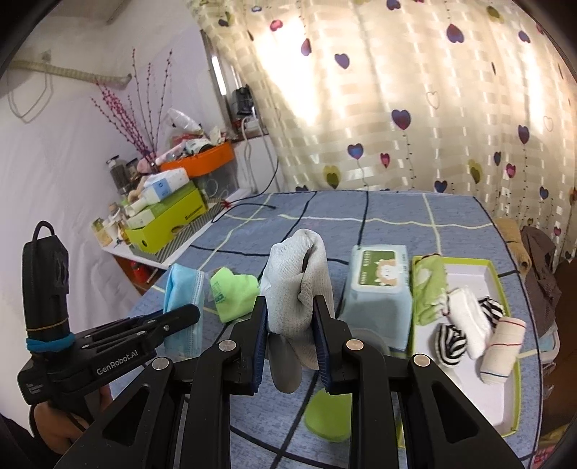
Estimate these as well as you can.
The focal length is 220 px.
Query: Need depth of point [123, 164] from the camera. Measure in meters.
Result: 0.897 meters
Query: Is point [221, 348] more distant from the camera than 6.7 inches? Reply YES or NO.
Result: NO
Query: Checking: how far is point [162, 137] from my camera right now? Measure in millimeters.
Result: 757 millimeters
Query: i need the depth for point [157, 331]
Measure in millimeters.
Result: 138 millimeters
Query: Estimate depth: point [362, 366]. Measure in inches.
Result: 2.5 inches
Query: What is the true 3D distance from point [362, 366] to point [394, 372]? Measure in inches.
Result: 0.5 inches
